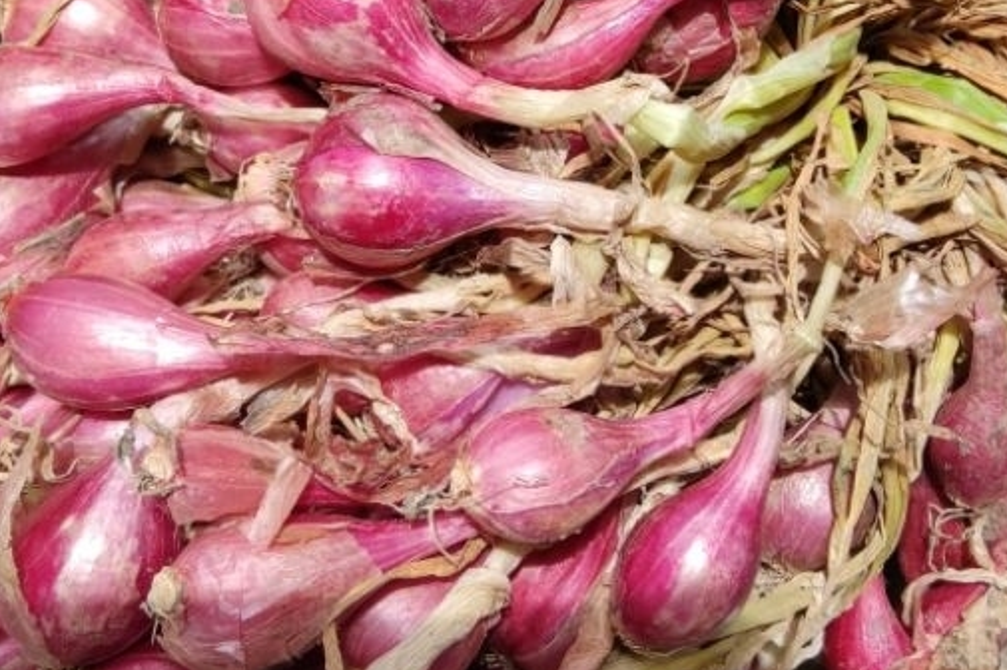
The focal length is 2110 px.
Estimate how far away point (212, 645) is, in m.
0.36
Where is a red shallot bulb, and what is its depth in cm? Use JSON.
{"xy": [453, 192], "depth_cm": 37.4}
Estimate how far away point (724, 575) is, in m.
0.38
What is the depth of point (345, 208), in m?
0.37
